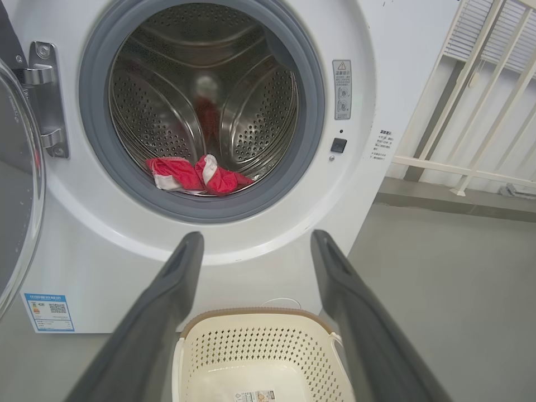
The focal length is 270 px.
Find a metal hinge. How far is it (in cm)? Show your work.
Location: (45, 100)
Edges: (32, 42), (46, 150)
Apparent span = sqrt((46 - 32)^2 + (150 - 42)^2) = 109 px
Real span ≈ 12.5 cm
Distance from the camera = focal length * real span / apparent span = 270 * 12.5 / 109 = 31.0 cm
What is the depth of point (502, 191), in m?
1.476
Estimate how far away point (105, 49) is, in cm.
31.4
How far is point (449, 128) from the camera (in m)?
1.313
